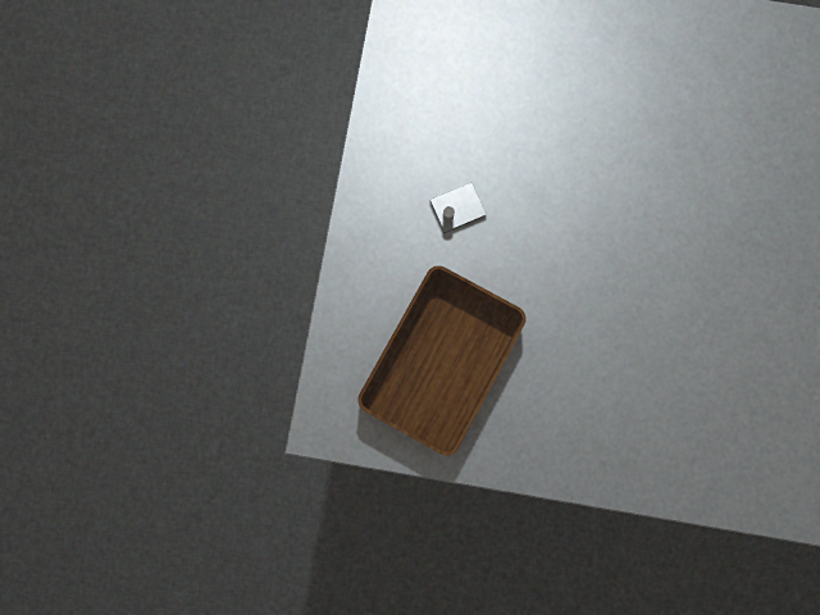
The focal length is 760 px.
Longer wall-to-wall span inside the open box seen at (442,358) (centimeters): 19.6 centimeters
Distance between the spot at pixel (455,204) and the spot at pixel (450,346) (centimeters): 18.8 centimeters
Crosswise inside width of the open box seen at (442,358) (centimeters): 12.8 centimeters
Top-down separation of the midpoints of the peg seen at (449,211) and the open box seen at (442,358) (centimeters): 19.0 centimeters
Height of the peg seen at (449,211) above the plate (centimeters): 2.4 centimeters
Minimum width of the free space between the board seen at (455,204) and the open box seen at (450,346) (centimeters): 5.3 centimeters
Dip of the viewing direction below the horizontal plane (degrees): 81 degrees
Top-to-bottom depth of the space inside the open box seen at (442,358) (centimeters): 4.2 centimeters
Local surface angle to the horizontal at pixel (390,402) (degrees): 0 degrees
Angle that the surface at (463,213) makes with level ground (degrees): 0 degrees
